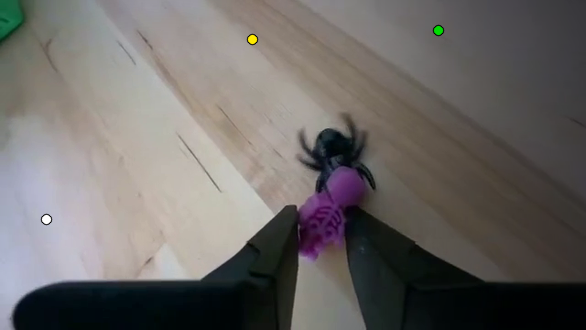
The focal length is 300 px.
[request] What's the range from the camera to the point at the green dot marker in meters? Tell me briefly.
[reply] Roughly 0.112 meters.
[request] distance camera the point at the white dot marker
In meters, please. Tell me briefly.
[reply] About 0.155 meters from the camera.
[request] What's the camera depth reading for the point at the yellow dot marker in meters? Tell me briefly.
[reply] I'd estimate 0.136 meters.
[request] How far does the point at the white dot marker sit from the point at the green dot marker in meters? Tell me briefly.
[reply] About 0.207 meters apart.
